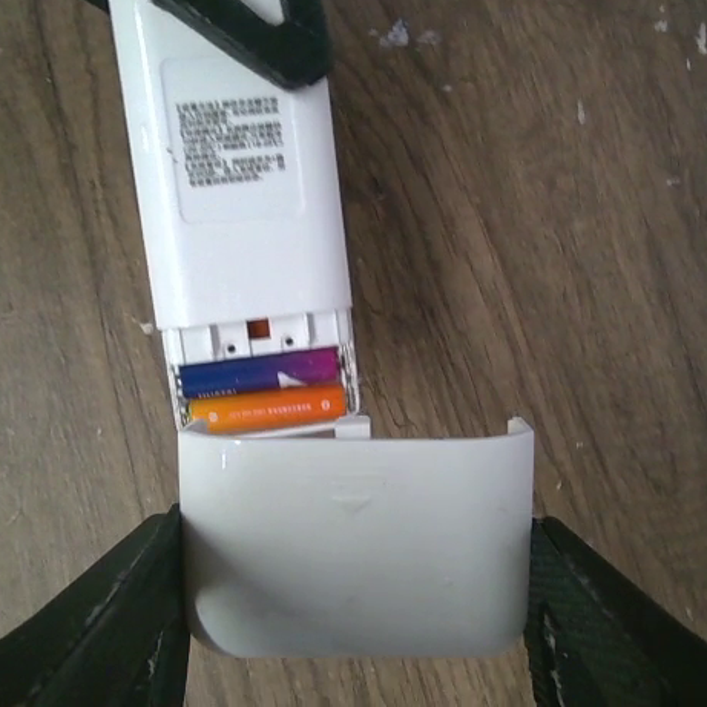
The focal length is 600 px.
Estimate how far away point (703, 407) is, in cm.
24.1
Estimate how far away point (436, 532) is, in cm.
8.4
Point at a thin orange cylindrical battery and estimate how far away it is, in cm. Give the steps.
Position in the image: (318, 404)
Edges: (191, 419), (345, 401)
Apparent size = sqrt((345 - 191)^2 + (419 - 401)^2) = 155 px
Physical size: about 4.2 cm
Distance = focal length * physical size / apparent size = 600 * 4.2 / 155 = 16.3 cm
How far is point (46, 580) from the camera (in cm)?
21.4
